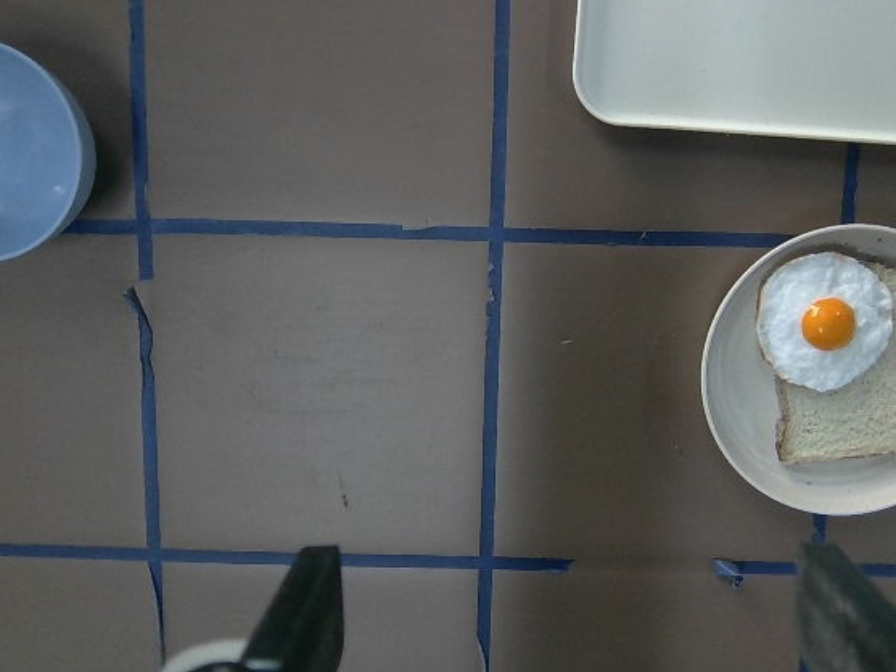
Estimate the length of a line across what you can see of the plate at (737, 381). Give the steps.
Real size ≈ 20.0 cm
Edge pixels: (848, 225), (848, 513)
Size in pixels = 513 − 225 = 288 px
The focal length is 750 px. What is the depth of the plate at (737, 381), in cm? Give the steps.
Depth = focal length × real size / size in pixels = 750 × 20.0 / 288 = 52.1 cm
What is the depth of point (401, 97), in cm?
50.1
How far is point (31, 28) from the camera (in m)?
0.493
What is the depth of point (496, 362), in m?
0.525
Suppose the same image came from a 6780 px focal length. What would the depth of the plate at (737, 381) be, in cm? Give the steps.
Depth = focal length × real size / size in pixels = 6780 × 20.0 / 288 = 470.8 cm
